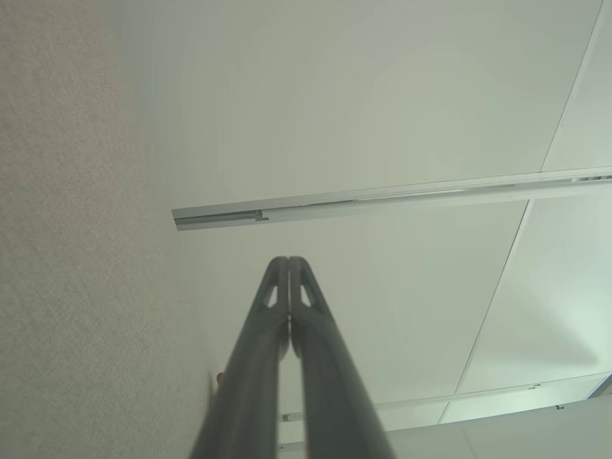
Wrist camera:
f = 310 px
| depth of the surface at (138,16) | 0.367 meters. |
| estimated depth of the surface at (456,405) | 0.897 meters. |
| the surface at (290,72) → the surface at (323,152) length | 0.117 meters. |
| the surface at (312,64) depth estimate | 0.417 meters. |
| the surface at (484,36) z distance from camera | 0.423 meters. |
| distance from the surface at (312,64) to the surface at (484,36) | 0.234 meters. |
